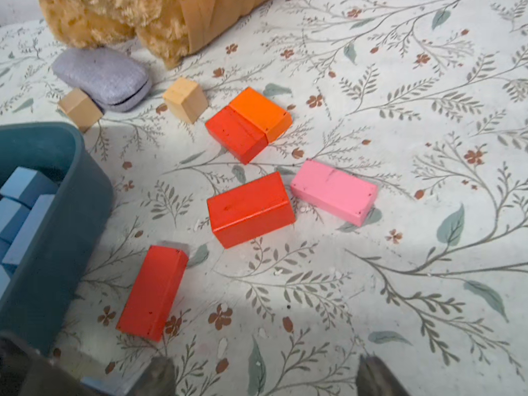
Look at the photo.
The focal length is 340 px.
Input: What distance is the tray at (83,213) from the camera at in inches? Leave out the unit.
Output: 10.7
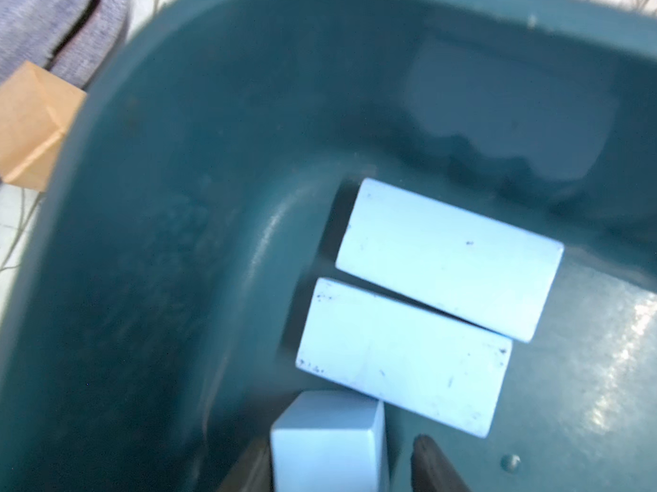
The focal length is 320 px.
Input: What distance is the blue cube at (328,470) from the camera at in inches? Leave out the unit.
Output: 3.1
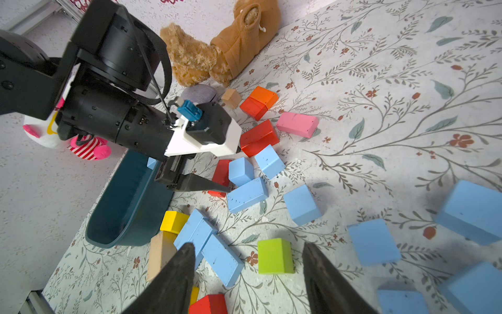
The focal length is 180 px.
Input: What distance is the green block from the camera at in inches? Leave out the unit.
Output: 7.2
